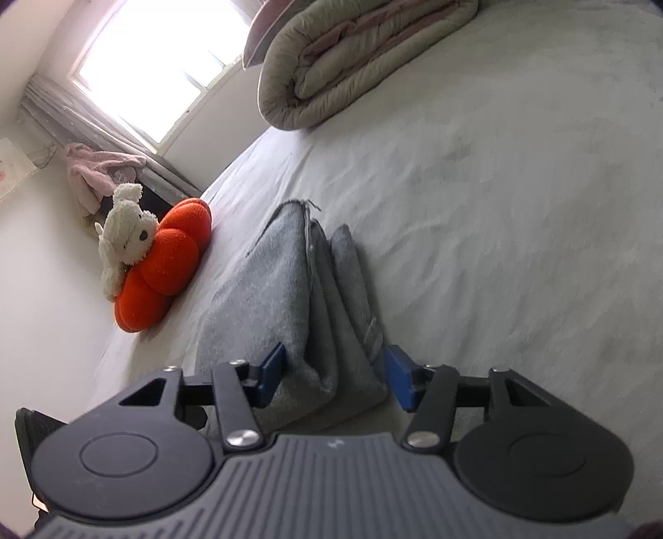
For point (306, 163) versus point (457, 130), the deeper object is point (306, 163).
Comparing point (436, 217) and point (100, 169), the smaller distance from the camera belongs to point (436, 217).
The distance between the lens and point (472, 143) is 23.0 cm.
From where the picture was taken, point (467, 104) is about 26.7 cm away.
